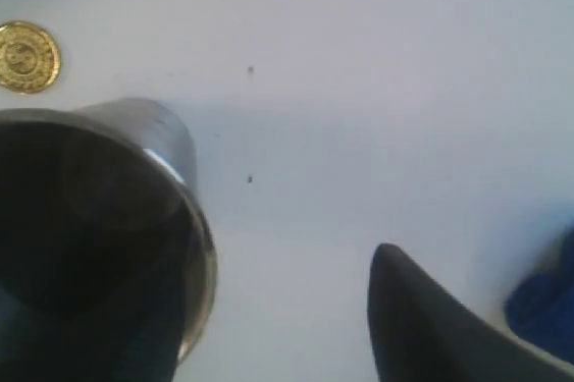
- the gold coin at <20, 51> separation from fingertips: 19 cm
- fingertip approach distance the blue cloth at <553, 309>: 11 cm
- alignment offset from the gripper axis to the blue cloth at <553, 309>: Right: 14 cm, then down: 9 cm
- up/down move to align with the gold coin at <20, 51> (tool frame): Up: 4 cm
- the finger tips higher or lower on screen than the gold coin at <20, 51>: Lower
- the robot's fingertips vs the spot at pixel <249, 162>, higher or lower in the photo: Lower
